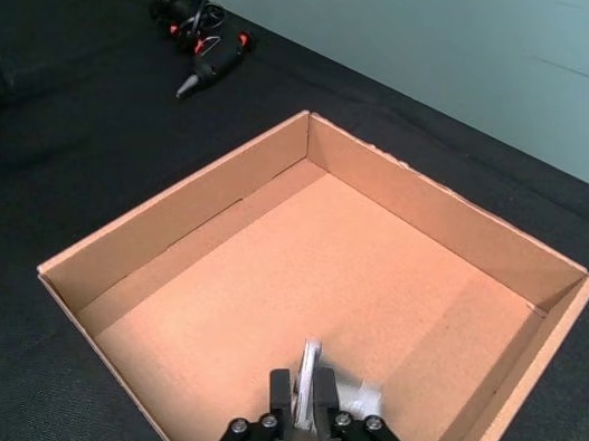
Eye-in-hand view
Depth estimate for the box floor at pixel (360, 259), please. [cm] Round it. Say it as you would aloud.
twenty-seven centimetres
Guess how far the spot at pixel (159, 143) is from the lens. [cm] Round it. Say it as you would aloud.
thirty-four centimetres
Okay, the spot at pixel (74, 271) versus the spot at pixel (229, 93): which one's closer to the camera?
the spot at pixel (74, 271)
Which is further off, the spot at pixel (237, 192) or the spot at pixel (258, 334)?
the spot at pixel (237, 192)
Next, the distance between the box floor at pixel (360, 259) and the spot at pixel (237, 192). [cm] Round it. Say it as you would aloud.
nine centimetres
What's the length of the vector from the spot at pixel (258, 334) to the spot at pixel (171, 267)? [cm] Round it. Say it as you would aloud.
seven centimetres
